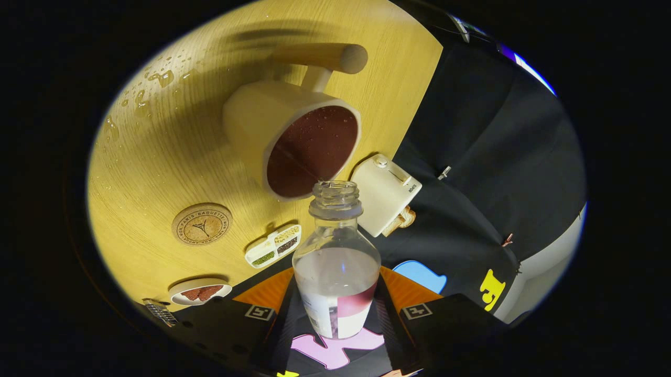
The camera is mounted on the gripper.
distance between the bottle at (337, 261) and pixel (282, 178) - 7.4 cm
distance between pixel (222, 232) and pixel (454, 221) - 105.2 cm
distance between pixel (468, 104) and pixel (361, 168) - 91.8 cm
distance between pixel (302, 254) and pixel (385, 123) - 40.0 cm
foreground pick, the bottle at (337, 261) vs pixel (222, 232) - The bottle at (337, 261)
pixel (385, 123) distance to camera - 38.4 cm
